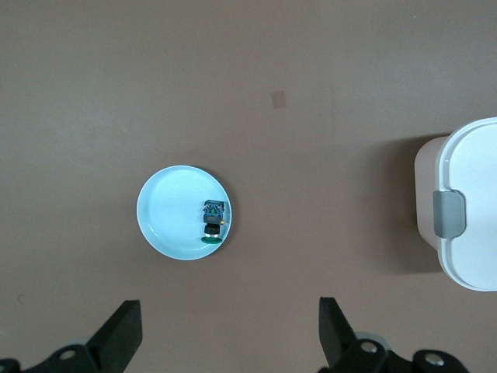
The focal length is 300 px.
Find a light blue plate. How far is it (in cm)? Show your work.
Pixel: (167, 217)
Opposite edges: (137, 212), (231, 212)
Span in the image = 231 - 137 = 94 px
True span ≈ 18.6 cm
Depth = focal length * true span / span in the image = 300 * 18.6 / 94 = 59.4 cm
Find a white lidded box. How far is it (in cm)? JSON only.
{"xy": [474, 155], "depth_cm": 38.4}
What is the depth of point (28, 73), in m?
0.573
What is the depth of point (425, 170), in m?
0.456
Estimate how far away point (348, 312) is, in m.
0.594
